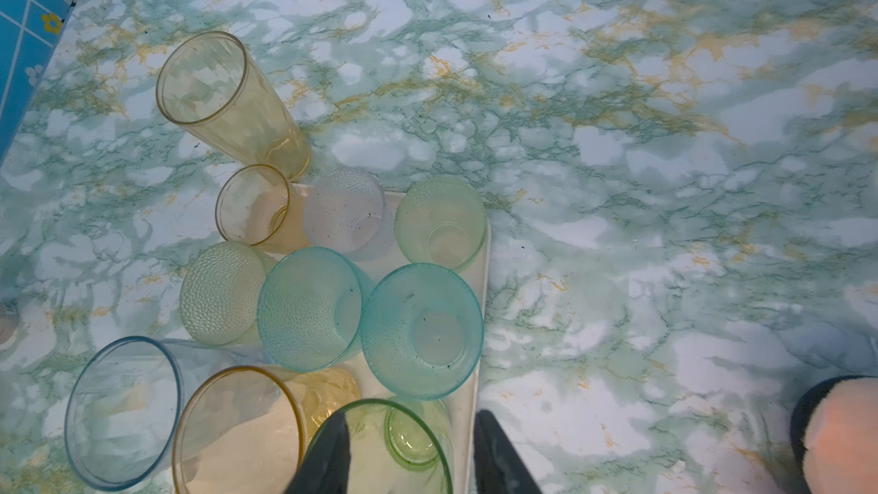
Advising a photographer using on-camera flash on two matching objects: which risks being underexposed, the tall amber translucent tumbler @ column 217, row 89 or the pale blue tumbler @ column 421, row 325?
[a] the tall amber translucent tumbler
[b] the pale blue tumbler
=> [a] the tall amber translucent tumbler
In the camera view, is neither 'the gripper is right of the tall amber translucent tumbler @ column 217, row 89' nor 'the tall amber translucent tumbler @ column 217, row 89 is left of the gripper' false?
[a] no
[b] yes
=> [b] yes
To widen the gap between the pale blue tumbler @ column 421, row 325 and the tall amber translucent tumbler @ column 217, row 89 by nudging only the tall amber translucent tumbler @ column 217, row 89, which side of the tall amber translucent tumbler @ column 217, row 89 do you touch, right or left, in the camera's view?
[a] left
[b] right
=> [b] right
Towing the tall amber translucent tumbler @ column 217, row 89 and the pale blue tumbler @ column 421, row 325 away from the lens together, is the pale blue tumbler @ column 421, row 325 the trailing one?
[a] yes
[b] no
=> [a] yes
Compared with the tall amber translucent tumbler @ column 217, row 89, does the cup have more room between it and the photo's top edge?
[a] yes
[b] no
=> [a] yes
